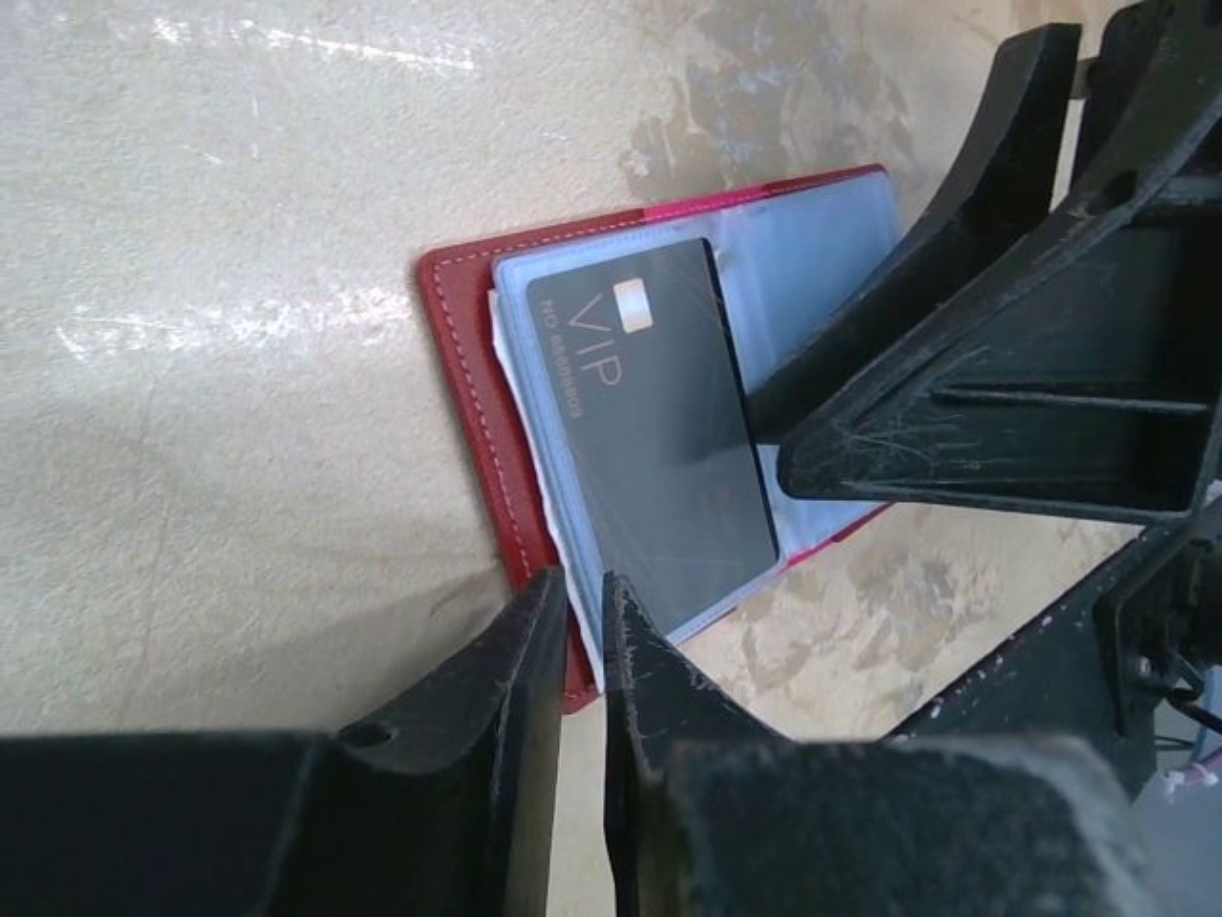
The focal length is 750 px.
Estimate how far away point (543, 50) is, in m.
0.161
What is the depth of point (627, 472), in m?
0.171
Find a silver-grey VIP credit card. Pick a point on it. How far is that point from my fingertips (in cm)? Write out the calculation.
Where the fingertips would meet: pixel (581, 588), depth ~ 14.8 cm
Silver-grey VIP credit card: pixel (634, 335), depth ~ 17.2 cm
Ahead = object depth - fingertip depth = 17.2 - 14.8 = 2.4 cm
Right of the fingertips ~ 1.1 cm
Down from the fingertips ~ -5.4 cm
Straight-line distance = sqrt(ahead**2 + right**2 + down**2) = sqrt(2.4**2 + 1.1**2 + (-5.4)**2) = 6.0 cm
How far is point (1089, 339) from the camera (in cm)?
14.7
